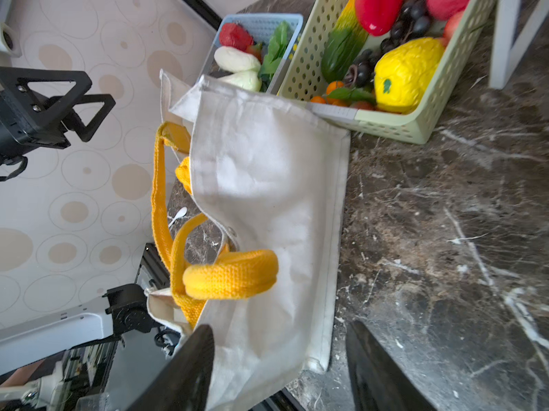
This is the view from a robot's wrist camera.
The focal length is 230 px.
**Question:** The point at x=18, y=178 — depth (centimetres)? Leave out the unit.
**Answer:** 56.4

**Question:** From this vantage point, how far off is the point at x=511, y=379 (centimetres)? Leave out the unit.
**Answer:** 19.9

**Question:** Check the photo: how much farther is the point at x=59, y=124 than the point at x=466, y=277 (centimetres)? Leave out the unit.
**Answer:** 5.3

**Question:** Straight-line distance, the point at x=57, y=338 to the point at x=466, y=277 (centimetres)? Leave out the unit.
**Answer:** 61.3

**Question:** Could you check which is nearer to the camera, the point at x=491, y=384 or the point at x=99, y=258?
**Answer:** point at x=491, y=384

